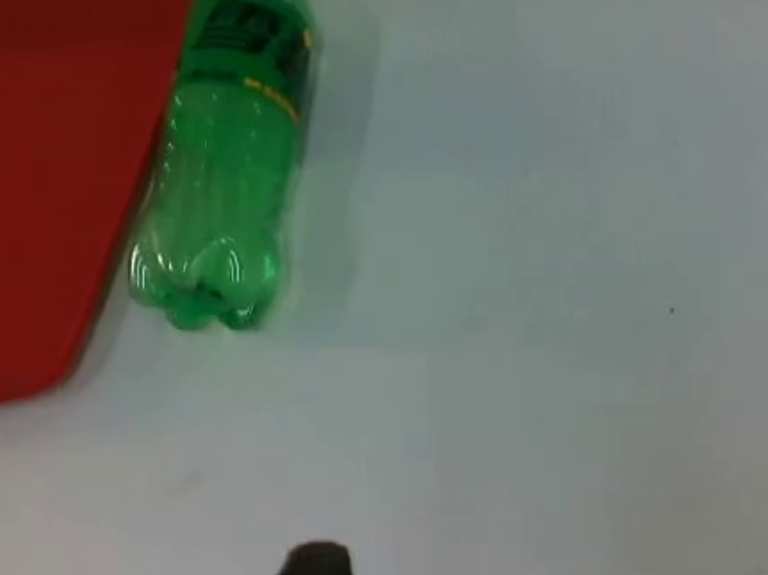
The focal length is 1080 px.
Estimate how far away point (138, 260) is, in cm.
45.7
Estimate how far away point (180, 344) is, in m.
0.482
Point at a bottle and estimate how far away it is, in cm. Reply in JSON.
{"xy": [207, 257], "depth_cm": 44.6}
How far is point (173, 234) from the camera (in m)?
0.452
